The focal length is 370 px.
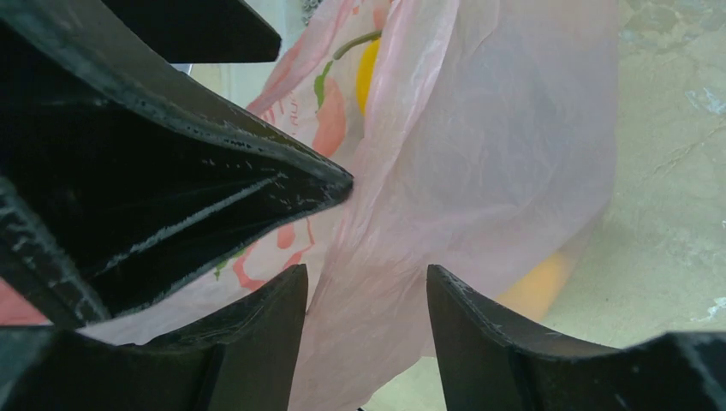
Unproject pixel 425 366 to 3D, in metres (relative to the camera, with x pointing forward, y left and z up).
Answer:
(0.342, -0.052, -0.144)

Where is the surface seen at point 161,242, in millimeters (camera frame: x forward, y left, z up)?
(96, 54, -8)

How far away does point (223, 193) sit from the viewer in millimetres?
98

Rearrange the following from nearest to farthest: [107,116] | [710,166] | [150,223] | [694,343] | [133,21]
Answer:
[694,343]
[107,116]
[150,223]
[133,21]
[710,166]

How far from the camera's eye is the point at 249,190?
103 mm

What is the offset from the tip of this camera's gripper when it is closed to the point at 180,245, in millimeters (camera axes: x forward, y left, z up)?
(-45, 51, 16)

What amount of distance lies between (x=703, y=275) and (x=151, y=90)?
32.0 centimetres

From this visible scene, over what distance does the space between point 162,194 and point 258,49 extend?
0.104m

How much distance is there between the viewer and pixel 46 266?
0.071 metres

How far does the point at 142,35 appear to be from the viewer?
0.145 meters

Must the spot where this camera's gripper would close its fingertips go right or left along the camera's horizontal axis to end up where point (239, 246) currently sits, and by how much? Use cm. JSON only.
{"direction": "left", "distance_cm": 3.8}

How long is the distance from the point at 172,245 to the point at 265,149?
39mm

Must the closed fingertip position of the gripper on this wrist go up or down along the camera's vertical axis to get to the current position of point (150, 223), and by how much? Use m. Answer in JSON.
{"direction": "up", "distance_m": 0.023}

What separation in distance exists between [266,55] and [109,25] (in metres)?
0.117

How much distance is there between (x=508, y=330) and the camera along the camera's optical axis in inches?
3.13

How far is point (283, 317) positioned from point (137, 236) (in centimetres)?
4.3

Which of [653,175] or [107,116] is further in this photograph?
[653,175]

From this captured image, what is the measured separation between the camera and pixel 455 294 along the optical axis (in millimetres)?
105

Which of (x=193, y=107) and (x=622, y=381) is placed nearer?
(x=622, y=381)

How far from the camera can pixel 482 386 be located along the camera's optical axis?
0.246ft

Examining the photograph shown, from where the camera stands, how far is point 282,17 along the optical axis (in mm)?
463

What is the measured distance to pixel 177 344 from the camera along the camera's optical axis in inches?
2.62

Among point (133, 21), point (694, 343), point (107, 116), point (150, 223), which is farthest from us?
point (133, 21)

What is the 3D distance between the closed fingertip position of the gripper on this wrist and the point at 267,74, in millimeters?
408

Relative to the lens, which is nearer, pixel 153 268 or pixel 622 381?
pixel 622 381

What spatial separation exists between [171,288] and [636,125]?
310 millimetres

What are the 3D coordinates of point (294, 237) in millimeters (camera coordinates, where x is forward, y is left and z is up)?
(234, 48, -17)
